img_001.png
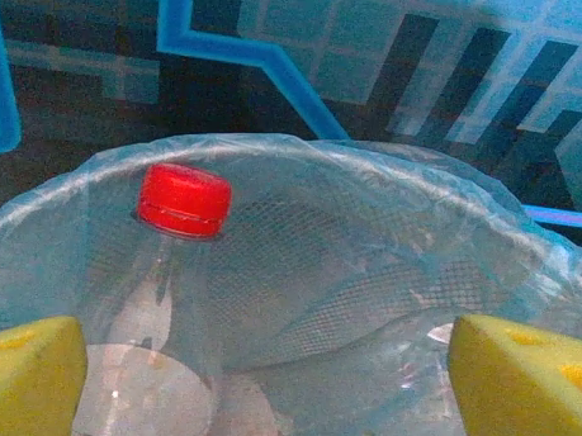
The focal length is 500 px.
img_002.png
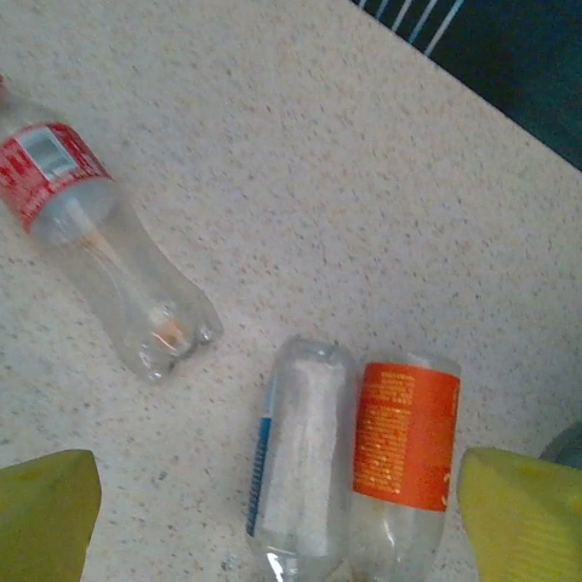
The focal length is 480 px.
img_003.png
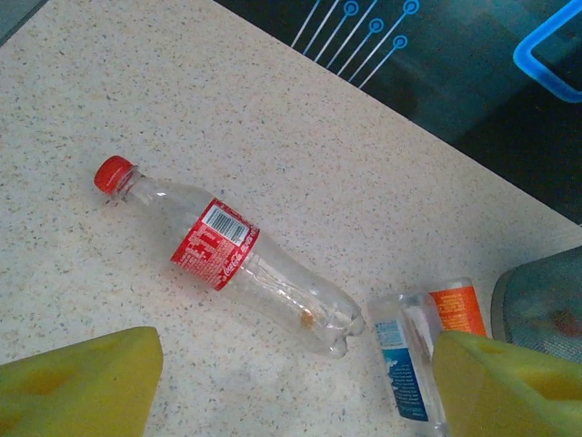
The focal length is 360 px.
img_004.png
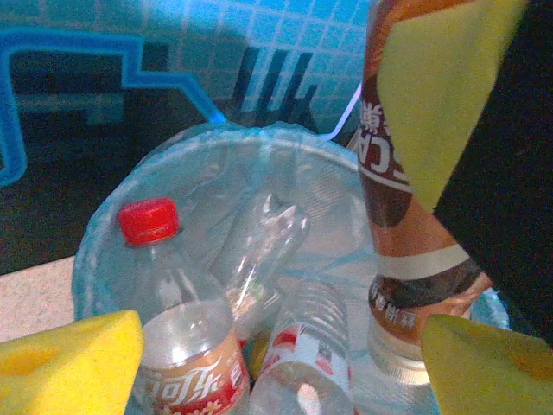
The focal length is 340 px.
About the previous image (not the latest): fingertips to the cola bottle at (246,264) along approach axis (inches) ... 6.0
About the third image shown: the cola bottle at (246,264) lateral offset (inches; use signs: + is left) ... 1.5
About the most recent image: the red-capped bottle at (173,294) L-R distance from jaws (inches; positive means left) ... 2.3
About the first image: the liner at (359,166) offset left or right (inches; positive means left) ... -1.5
